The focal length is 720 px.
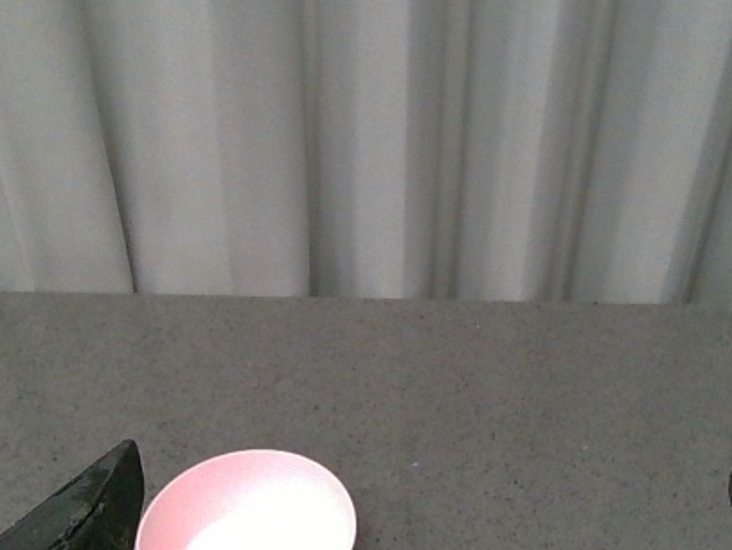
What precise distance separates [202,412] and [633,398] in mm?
341

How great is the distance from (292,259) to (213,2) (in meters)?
0.245

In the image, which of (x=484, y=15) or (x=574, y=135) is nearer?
(x=484, y=15)

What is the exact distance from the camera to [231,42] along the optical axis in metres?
0.579

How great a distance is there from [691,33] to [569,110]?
111mm

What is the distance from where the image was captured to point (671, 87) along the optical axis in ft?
2.009

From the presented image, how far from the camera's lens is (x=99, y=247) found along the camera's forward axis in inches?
26.93

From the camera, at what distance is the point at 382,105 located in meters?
0.615

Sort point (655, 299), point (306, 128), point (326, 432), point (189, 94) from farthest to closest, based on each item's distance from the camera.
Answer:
point (655, 299)
point (306, 128)
point (189, 94)
point (326, 432)

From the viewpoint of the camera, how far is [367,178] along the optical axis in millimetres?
655

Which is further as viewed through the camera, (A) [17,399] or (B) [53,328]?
(B) [53,328]

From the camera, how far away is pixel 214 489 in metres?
0.447

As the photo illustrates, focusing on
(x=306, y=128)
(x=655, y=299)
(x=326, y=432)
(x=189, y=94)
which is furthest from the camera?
(x=655, y=299)

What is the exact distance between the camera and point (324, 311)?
2.228 feet

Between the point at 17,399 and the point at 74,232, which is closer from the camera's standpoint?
the point at 17,399

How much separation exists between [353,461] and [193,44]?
1.157 ft

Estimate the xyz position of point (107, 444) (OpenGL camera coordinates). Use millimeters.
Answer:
(-190, -124, -518)

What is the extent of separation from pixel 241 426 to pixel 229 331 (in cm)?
13.0

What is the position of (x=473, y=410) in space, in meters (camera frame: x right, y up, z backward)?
(0.083, -0.106, -0.553)

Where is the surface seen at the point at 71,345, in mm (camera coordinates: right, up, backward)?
(-259, -63, -624)

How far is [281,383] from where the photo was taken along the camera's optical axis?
58.2 centimetres

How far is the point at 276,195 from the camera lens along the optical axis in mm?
657

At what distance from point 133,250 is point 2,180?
0.132 m
